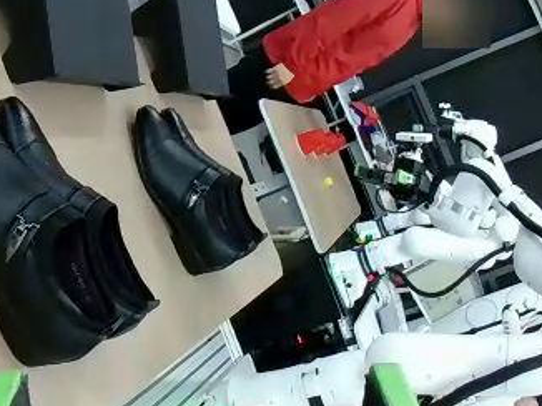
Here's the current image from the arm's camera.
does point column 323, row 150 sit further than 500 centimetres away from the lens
No.
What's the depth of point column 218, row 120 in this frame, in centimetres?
Approximately 127.6 centimetres.
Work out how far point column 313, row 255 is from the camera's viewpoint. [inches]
Approximately 87.0 inches.
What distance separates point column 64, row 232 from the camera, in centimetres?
Approximately 49.2 centimetres.
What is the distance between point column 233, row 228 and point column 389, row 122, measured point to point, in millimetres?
Approximately 4467 millimetres.
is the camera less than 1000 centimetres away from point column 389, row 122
Yes.
